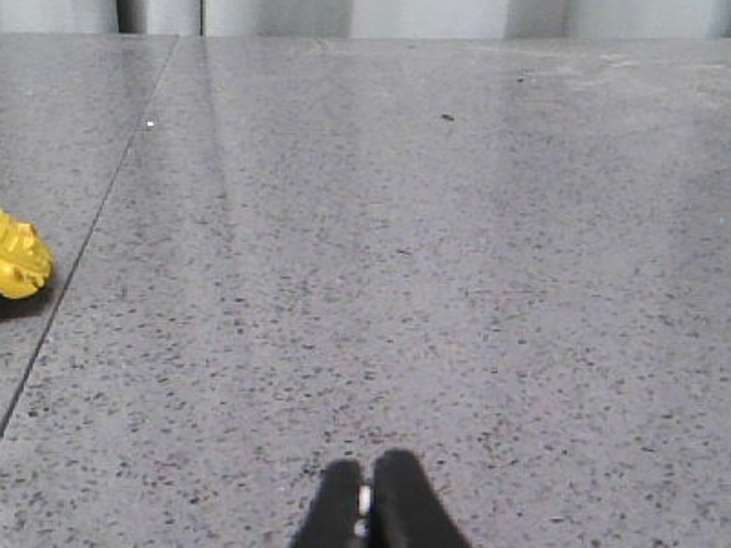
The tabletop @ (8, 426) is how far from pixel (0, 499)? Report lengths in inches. Around 1.2 in.
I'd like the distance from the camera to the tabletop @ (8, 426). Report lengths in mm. Around 243 mm.
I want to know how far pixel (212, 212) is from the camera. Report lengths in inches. Around 14.6 in.
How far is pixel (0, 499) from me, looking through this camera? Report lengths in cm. Around 21.8 cm.
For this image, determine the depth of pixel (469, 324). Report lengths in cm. Around 29.7 cm.
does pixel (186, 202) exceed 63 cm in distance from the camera Nope.
